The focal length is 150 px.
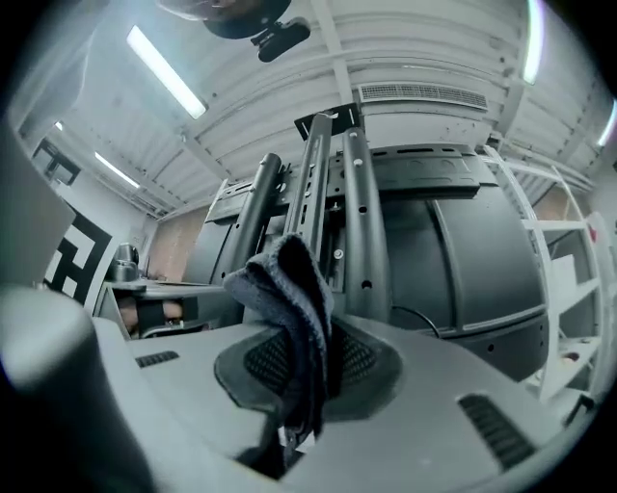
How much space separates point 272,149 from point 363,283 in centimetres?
216.0

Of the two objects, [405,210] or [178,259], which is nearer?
[405,210]

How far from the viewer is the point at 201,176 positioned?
90.01 inches

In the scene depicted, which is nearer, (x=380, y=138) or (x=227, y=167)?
(x=380, y=138)

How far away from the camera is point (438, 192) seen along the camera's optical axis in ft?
0.642

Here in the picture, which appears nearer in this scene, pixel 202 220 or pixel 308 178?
pixel 308 178

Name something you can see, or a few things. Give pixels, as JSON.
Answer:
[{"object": "dark blue cloth", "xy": [290, 290]}]

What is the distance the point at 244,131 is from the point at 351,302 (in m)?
2.213

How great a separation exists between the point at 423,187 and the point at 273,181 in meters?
0.303

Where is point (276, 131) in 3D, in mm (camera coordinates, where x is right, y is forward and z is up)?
(-426, 1499, 1368)

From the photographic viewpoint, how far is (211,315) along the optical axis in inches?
4.40

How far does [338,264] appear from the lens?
0.250m

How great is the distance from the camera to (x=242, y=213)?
0.854ft

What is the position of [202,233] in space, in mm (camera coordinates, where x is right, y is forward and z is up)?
(-489, 573, 46)

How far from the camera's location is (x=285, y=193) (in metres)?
0.315

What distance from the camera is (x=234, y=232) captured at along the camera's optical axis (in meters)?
0.244

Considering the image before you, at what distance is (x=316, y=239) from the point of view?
0.232 metres

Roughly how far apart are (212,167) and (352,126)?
7.906 ft
